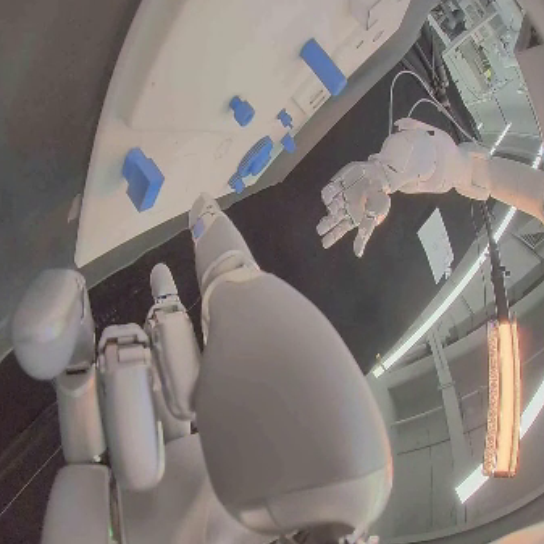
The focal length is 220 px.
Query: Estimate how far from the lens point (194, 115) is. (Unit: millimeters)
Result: Approx. 109 mm
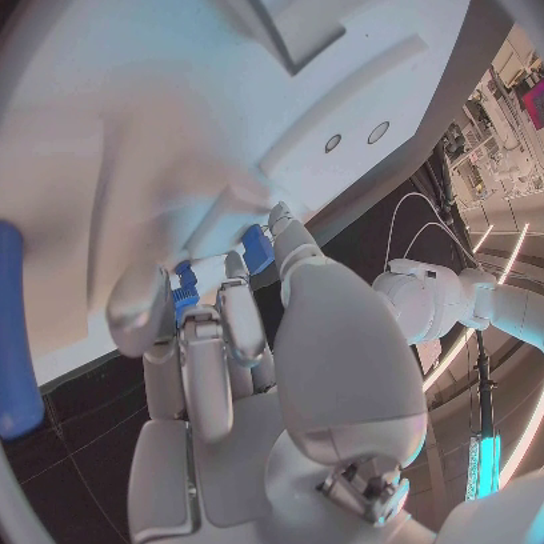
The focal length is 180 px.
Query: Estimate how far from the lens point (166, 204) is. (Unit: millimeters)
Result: Approx. 75 mm
